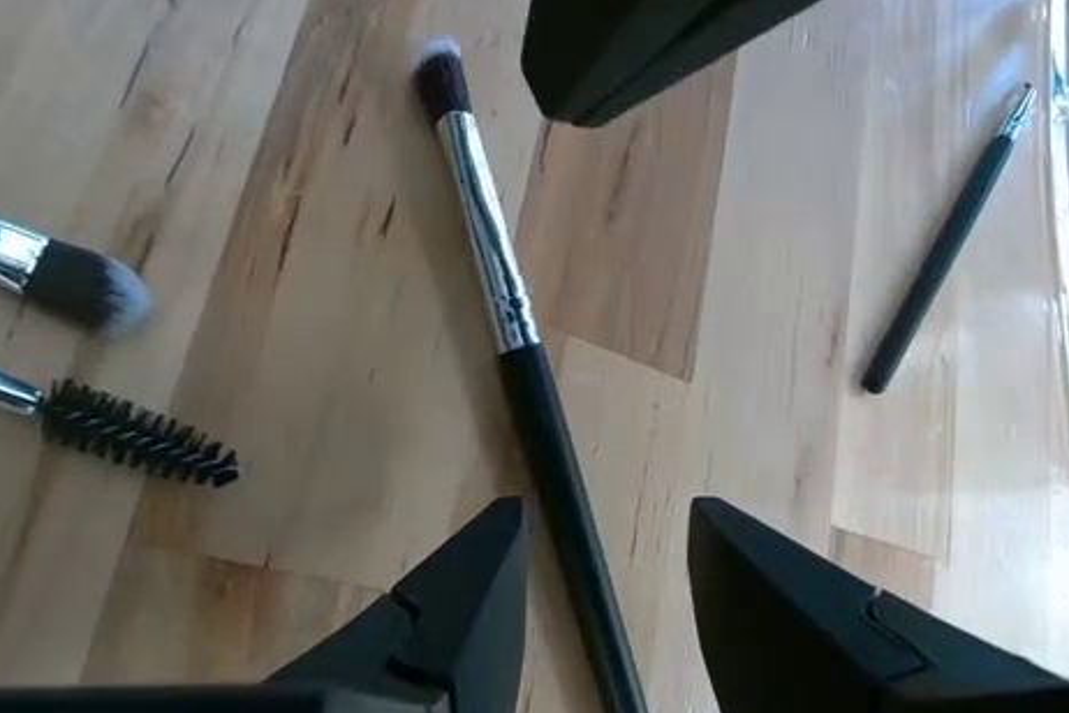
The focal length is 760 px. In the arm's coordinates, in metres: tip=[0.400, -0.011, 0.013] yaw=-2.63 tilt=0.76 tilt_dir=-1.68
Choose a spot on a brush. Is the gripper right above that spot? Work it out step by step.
Brush: pixel (75, 281)
Where the gripper would land: (557, 533)
Gap right in the picture ≈ -0.073 m
Gap up in the picture ≈ 0.028 m
Picture right, in the arm's axes = (cos(yaw), sin(yaw)) = (cos(-2.63), sin(-2.63)) = (-0.872, -0.490)
Picture up, in the arm's axes = (-sin(yaw), cos(yaw)) = (0.490, -0.872)
Move = gap right · picture right + gap up · picture up = -0.073 · (-0.872, -0.490) + 0.028 · (0.490, -0.872) = (0.077, 0.011) m
Goal = tip + move = (0.400, -0.011) + (0.077, 0.011) = (0.477, 0.000) m
Length of the move = √(0.077² + 0.011²) = 0.078 m
Lined up (within 0.02 m)? 0.078 ≥ 0.02, so no
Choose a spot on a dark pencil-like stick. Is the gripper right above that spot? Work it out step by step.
Dark pencil-like stick: pixel (896, 339)
Where the gripper would land: (557, 533)
Gap right in the picture ≈ 0.095 m
Gap up in the picture ≈ 0.049 m
Picture right, in the arm's axes = (cos(yaw), sin(yaw)) = (cos(-2.63), sin(-2.63)) = (-0.872, -0.490)
Picture up, in the arm's axes = (-sin(yaw), cos(yaw)) = (0.490, -0.872)
Move = gap right · picture right + gap up · picture up = 0.095 · (-0.872, -0.490) + 0.049 · (0.490, -0.872) = (-0.059, -0.089) m
Goal = tip + move = (0.400, -0.011) + (-0.059, -0.089) = (0.341, -0.100) m
Length of the move = √((-0.059)² + (-0.089)²) = 0.107 m
Lined up (within 0.02 m)? 0.107 ≥ 0.02, so no
